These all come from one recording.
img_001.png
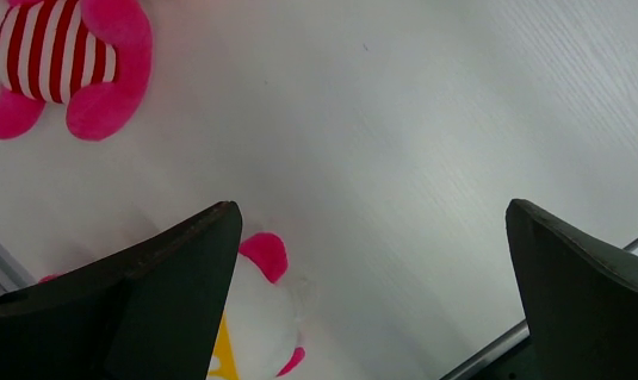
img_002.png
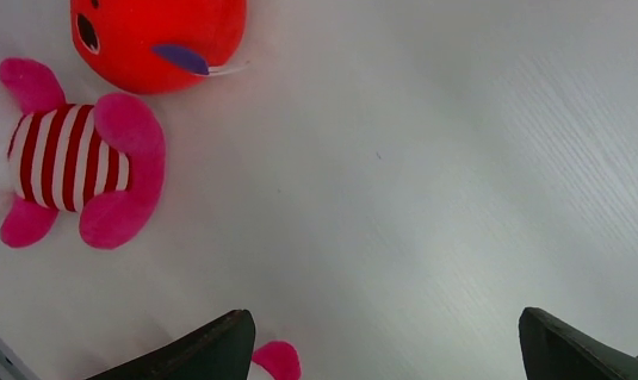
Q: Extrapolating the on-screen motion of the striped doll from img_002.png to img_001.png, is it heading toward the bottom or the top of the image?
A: the top
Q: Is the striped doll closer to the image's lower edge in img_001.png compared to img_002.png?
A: no
